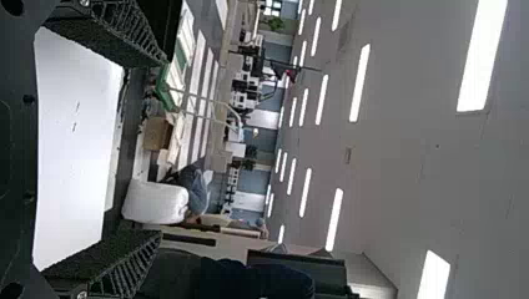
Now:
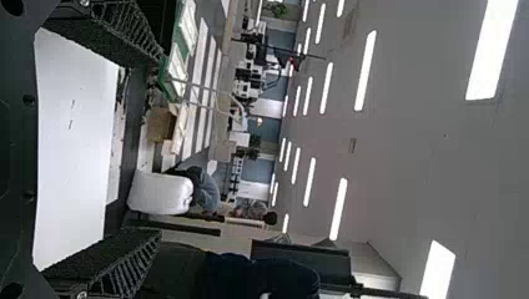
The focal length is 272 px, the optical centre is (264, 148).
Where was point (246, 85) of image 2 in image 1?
[242, 96]
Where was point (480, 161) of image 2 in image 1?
[472, 171]
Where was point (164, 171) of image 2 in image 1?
[159, 180]
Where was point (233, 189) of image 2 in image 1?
[229, 200]
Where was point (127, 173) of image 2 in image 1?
[123, 182]
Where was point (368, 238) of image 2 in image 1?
[364, 248]
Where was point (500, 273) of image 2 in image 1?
[494, 283]
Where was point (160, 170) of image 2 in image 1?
[155, 179]
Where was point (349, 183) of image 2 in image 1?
[345, 194]
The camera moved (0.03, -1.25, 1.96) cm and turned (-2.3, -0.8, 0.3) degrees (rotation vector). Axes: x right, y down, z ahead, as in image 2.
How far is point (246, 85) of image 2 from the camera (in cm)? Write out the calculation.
Same point in image 1: (242, 96)
Lens distortion: small
Without the rotation = (242, 96) rotated by (2.3, 0.8, -0.3) degrees = (245, 85)
Parallax in x = 245 − 246 = -1 px, too small to triangulate
Depth ≈ 911.1 cm
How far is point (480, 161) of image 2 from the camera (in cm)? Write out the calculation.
Same point in image 1: (472, 171)
Lens distortion: small
Without the rotation = (472, 171) rotated by (2.3, 0.8, -0.3) degrees = (478, 159)
Parallax in x = 478 − 480 = -2 px, too small to triangulate
Depth ≈ 194.3 cm
